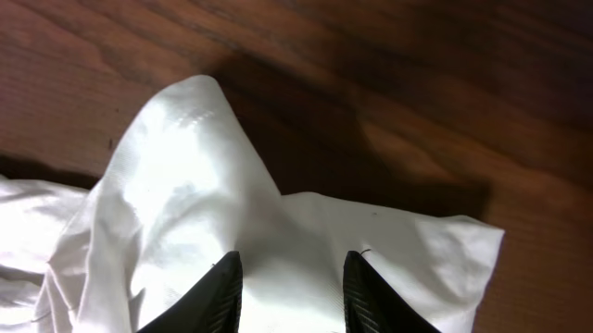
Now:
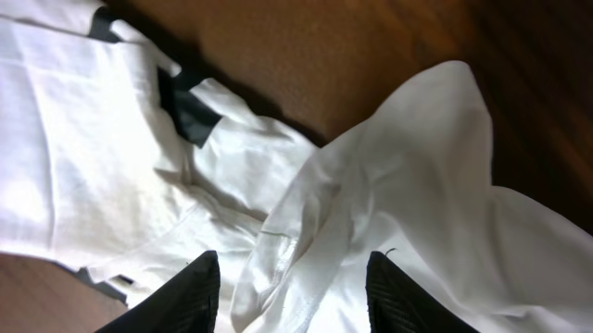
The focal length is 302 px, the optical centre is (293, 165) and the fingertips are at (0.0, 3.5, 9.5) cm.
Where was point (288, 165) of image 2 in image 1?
[56, 220]
